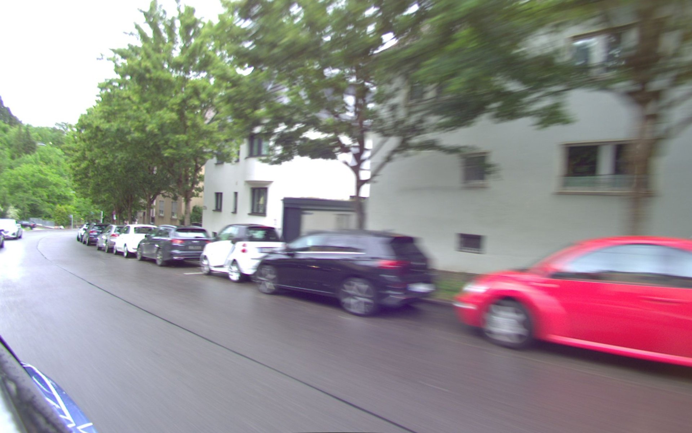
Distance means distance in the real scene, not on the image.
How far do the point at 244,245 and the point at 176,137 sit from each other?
7.88 metres

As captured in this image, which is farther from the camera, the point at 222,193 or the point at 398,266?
the point at 222,193

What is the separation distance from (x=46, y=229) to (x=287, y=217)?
76.4 meters

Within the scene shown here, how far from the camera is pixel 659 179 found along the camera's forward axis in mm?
8573

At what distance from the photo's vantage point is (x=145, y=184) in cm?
2352

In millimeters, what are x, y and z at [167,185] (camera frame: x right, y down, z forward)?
(-10609, -1788, 22065)

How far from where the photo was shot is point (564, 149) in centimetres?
994

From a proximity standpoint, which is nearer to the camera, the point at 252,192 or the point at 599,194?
the point at 599,194

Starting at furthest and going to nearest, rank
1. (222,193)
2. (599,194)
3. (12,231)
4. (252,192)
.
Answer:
(12,231) > (222,193) > (252,192) > (599,194)

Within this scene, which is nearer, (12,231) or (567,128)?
(567,128)

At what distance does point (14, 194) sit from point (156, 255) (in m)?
84.3

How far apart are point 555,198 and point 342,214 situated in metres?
7.96

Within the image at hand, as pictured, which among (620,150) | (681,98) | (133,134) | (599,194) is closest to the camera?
(681,98)

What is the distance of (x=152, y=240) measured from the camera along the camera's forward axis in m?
13.4

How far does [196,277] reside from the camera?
34.7 ft

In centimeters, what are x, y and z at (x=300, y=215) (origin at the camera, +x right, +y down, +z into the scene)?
(-193, 1, 1735)

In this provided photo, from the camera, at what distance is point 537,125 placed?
10.3 m

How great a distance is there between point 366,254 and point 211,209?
20.1m

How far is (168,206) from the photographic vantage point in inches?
1302

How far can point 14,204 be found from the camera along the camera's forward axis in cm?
6993

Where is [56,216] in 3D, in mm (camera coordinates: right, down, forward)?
(-57121, 227, 72390)

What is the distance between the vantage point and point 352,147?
9.82 metres

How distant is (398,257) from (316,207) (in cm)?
1101
